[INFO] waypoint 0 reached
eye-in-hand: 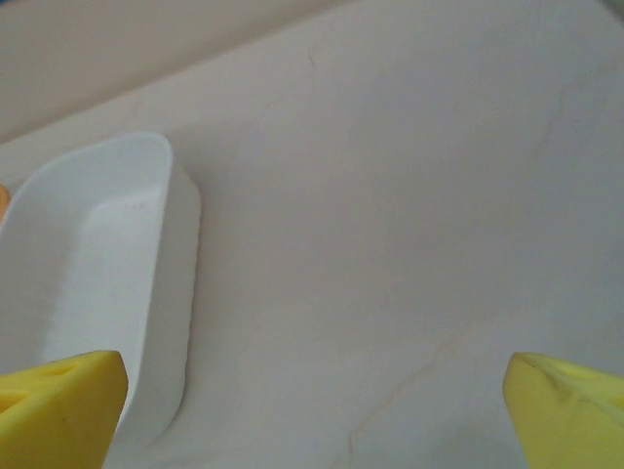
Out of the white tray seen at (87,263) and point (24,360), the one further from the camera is the white tray seen at (87,263).
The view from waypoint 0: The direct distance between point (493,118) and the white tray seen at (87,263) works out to 367 mm.
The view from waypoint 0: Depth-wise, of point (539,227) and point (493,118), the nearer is point (539,227).
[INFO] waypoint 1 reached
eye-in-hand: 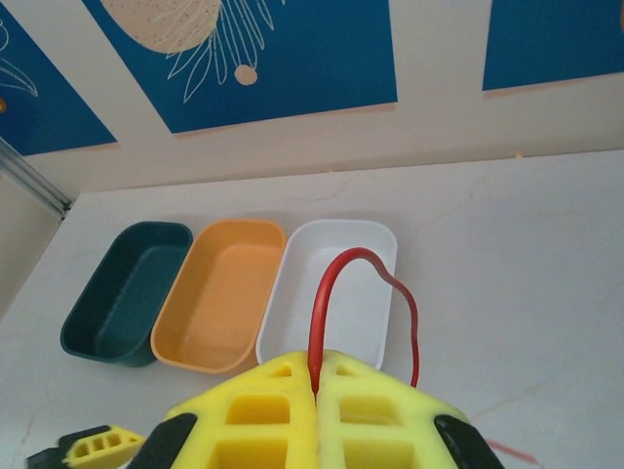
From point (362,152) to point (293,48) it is 220 mm.
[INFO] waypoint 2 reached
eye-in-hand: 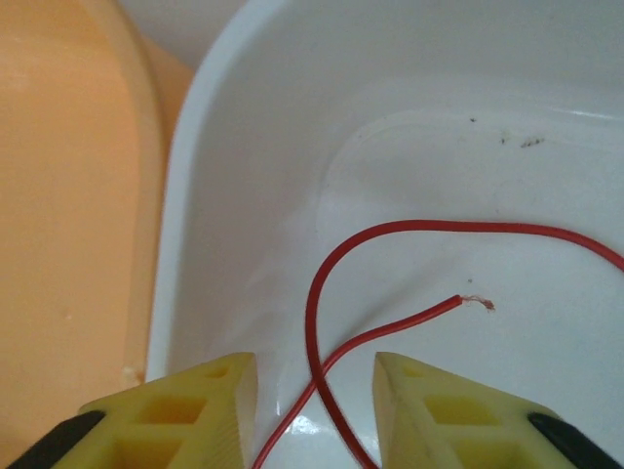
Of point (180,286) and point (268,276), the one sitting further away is point (268,276).
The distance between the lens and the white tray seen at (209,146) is 80 mm.
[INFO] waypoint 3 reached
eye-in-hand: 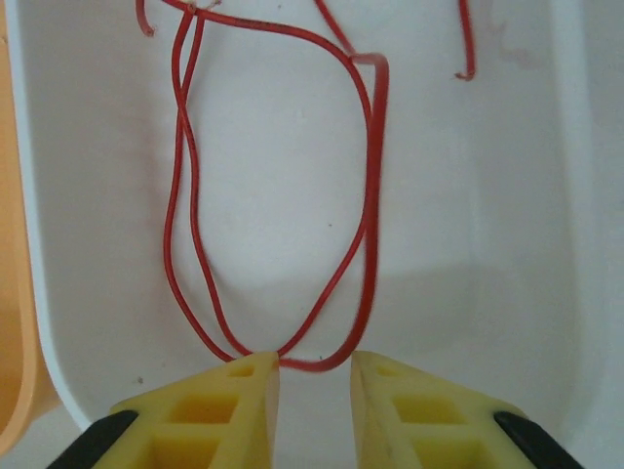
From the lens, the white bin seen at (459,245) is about 147 mm away.
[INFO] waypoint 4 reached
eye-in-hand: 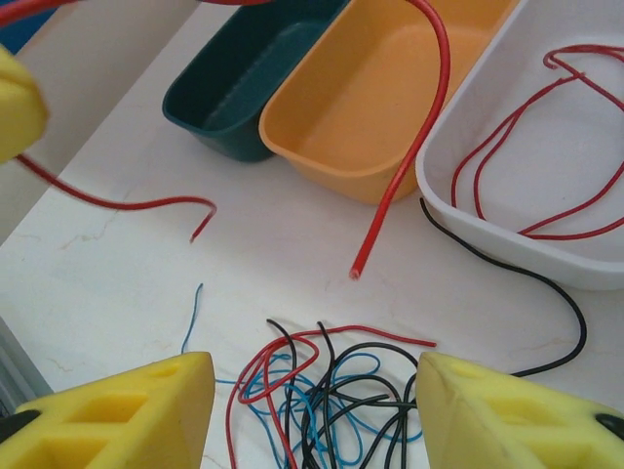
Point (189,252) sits 412 mm from the camera.
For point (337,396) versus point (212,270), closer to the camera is point (337,396).
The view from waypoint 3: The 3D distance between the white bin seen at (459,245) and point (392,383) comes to 87 mm.
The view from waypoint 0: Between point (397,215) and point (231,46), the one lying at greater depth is point (231,46).
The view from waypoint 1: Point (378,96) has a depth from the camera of 598 mm.
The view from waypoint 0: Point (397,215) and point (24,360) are 312 mm apart.
